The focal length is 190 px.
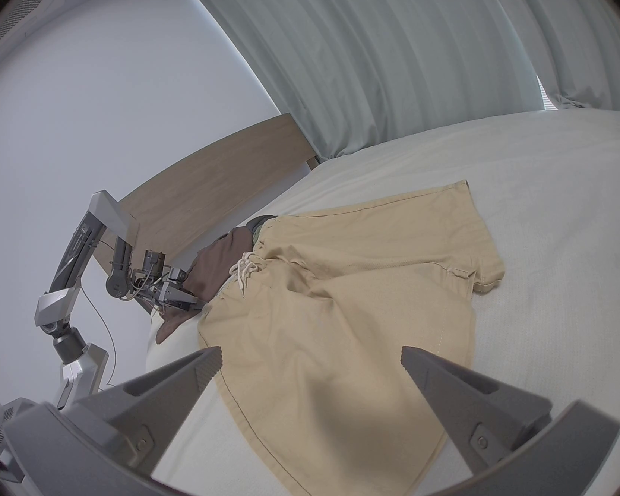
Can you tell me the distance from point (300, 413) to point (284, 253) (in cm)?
24.2

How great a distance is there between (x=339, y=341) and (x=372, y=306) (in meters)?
0.048

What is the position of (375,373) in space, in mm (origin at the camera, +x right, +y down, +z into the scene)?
(54, 102, 136)

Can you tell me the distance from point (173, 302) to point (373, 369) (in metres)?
0.424

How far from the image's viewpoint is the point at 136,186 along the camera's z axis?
0.765m

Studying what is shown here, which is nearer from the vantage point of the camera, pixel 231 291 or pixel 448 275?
pixel 448 275

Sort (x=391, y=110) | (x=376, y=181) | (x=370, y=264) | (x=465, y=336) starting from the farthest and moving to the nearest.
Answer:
(x=391, y=110)
(x=376, y=181)
(x=370, y=264)
(x=465, y=336)

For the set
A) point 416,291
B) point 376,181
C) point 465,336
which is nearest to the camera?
point 465,336

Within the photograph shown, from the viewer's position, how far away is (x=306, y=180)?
106.2 cm

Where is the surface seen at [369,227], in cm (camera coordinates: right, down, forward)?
(10.2, -3.5, 32.0)

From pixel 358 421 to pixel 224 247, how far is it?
1.823ft

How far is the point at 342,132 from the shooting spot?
116.5cm

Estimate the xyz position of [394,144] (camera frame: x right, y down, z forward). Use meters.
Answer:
(0.424, -0.522, 0.856)

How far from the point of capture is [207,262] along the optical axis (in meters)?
0.530

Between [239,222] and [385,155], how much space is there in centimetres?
83.0

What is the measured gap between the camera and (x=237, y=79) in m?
1.069

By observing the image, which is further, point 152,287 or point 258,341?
point 152,287

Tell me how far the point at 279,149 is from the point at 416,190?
1.130 meters

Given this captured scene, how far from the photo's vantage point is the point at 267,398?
16.6 centimetres

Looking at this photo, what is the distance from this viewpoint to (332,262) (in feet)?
0.790

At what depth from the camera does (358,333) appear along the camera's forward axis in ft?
0.504

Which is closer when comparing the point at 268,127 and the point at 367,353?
the point at 367,353

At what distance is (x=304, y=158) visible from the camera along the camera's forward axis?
1.337m
